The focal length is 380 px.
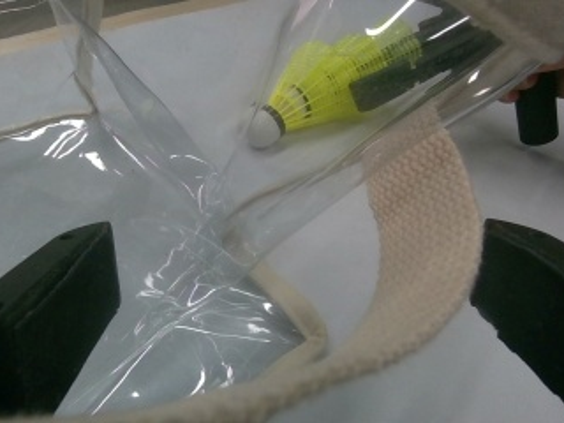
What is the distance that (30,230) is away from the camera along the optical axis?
0.195 meters

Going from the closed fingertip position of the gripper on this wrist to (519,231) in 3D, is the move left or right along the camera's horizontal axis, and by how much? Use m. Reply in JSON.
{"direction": "right", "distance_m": 0.050}

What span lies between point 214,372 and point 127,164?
0.495 ft

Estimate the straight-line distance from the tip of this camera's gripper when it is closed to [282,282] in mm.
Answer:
83

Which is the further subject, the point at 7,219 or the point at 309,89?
the point at 309,89

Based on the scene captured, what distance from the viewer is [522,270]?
0.264 feet

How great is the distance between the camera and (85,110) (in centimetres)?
27.9

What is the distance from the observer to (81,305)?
0.242 ft

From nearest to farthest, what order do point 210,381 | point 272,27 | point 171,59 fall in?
1. point 210,381
2. point 171,59
3. point 272,27

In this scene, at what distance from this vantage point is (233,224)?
0.709 ft

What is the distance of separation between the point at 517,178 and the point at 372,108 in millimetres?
111

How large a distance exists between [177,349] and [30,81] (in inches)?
10.90

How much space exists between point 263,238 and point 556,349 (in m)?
0.150

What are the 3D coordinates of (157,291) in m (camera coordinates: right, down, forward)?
(-0.059, 0.038, 0.179)

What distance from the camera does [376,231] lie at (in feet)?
0.738

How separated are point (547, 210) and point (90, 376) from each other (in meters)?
0.277

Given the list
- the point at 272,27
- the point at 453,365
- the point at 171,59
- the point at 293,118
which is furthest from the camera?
the point at 272,27

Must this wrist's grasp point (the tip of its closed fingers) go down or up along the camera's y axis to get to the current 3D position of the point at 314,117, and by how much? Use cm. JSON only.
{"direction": "up", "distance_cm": 7.3}

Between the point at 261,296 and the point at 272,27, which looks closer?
the point at 261,296

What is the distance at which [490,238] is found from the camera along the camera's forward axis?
0.286 ft

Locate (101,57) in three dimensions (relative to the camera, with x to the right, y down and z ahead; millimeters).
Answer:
(-170, -145, 346)

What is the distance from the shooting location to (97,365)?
0.147 m

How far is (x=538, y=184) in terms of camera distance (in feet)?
0.902

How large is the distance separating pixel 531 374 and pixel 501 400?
22mm

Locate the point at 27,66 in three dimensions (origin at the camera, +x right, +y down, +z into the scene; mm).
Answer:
(-225, -129, 321)

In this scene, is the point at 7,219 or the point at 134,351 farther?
the point at 7,219

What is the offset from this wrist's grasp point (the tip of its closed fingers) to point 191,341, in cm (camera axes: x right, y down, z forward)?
(-4.0, 4.7, 4.5)
